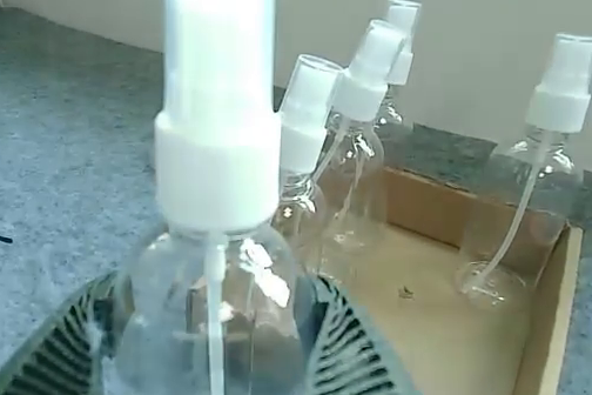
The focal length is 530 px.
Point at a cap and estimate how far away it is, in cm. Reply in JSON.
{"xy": [215, 124], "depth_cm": 8.9}
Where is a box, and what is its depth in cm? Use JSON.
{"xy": [484, 368], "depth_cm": 25.7}
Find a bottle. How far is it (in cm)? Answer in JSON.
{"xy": [529, 182], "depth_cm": 25.2}
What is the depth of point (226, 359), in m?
0.104
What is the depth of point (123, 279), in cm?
11.2
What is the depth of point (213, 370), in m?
0.104
